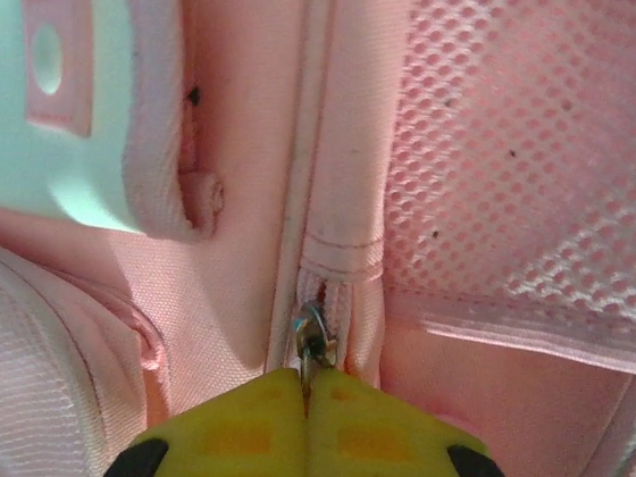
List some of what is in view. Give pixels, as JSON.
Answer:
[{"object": "pink mesh pocket", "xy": [528, 155]}]

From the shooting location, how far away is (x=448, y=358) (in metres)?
0.100

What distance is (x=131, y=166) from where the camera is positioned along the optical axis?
0.080 meters

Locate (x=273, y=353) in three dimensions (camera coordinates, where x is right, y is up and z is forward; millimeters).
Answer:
(-10, -26, 100)

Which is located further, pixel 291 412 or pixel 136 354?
pixel 136 354

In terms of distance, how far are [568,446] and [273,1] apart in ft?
0.361

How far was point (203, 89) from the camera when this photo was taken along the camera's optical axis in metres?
0.087

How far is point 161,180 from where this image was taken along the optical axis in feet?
0.261

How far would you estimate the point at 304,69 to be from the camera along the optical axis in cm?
8.1

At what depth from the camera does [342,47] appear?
0.251ft

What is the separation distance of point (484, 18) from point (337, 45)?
0.025 meters

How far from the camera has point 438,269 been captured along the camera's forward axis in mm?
91

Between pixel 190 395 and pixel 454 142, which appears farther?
pixel 190 395

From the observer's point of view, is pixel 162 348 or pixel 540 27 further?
pixel 162 348

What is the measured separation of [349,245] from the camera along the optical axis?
3.36 inches

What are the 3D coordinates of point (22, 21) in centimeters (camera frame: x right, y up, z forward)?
(-6.0, 4.4, 8.6)

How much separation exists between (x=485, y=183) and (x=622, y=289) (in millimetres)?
29

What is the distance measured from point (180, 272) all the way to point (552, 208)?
0.260 ft
